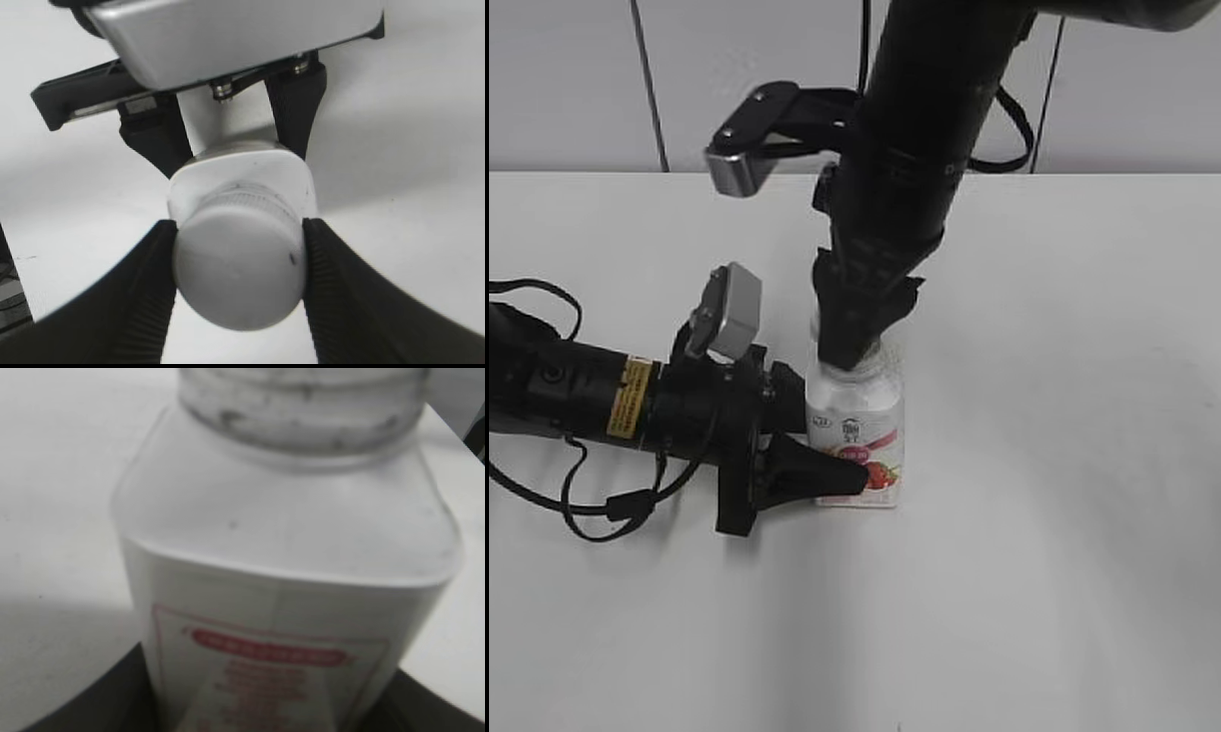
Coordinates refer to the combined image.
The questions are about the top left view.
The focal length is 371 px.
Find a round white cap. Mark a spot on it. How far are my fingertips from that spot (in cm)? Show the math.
Where the fingertips would meet: pixel (240, 246), depth ≈ 12.1 cm
Round white cap: pixel (238, 277), depth ≈ 9.6 cm
Ahead = object depth - fingertip depth = 9.6 - 12.1 = -2.5 cm
Right of the fingertips ≈ 0.0 cm
Down from the fingertips ≈ 0.3 cm
Total distance = sqrt(ahead^2 + right^2 + down^2) = sqrt((-2.5)^2 + 0.0^2 + 0.3^2) = 2.5 cm
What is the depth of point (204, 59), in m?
0.08
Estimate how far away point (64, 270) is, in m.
0.27
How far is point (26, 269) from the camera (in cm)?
27.1
